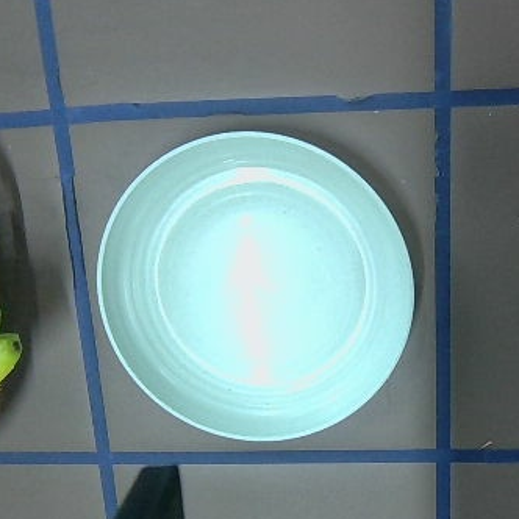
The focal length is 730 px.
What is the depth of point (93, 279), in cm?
48.1
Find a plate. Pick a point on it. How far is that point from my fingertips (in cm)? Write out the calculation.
Where the fingertips would meet: pixel (401, 479), depth ≈ 15.9 cm
Plate: pixel (254, 271), depth ≈ 46.7 cm
Forward = object depth - fingertip depth = 46.7 - 15.9 = 30.8 cm
Right of the fingertips ≈ -7.2 cm
Down from the fingertips ≈ -5.8 cm
Total distance = √(forward² + right² + down²) = √(30.8² + (-7.2)² + (-5.8)²) = 32.2 cm
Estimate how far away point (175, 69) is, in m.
0.44
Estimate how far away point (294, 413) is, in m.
0.48
